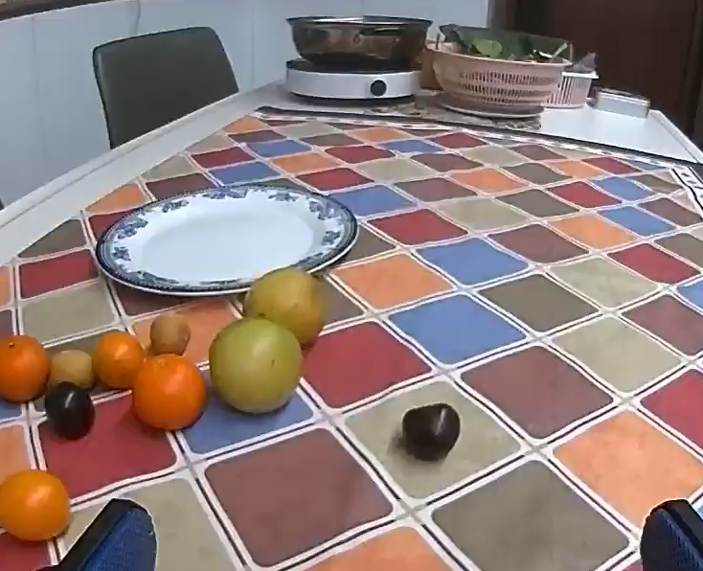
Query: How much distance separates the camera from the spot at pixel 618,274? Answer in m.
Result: about 0.46 m
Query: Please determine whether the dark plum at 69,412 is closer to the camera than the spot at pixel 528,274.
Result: yes
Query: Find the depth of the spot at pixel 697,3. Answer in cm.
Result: about 200 cm
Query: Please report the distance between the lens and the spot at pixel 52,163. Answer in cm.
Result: about 126 cm
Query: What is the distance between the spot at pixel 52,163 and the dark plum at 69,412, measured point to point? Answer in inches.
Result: about 47 in
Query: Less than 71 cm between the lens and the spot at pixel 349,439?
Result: yes
